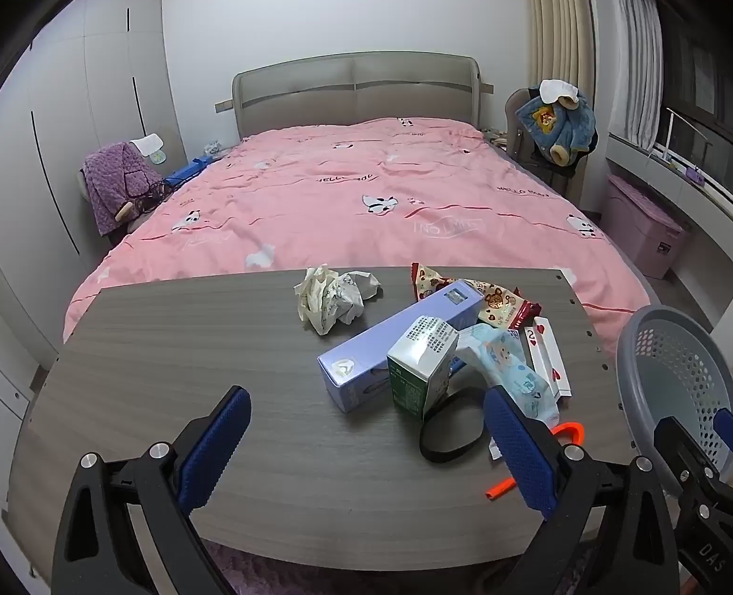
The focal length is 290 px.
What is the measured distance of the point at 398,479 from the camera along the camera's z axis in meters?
0.173

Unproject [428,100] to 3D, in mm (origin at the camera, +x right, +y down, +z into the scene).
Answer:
(452, -1474, 1762)

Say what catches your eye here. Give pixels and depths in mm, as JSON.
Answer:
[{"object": "crumpled paper", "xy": [335, 296], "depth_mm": 264}, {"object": "grey table", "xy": [178, 353], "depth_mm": 269}]

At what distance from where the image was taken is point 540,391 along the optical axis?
0.185 meters

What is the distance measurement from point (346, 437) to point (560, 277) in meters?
0.329

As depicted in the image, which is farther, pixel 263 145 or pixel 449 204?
pixel 263 145

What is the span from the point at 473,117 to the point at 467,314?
225.1 centimetres

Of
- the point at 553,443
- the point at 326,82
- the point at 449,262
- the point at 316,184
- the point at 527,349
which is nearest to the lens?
the point at 553,443

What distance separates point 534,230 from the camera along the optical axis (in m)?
0.528

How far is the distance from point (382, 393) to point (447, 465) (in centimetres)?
8.0

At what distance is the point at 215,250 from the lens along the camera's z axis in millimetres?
565

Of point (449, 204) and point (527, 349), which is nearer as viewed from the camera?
point (527, 349)

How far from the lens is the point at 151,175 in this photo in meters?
1.218

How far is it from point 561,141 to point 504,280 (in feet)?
4.381

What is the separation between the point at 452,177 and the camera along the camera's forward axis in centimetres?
74.6

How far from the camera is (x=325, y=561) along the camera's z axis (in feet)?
0.423

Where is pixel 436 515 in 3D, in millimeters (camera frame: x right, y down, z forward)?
(48, 146, 151)

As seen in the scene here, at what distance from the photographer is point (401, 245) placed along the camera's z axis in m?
0.514
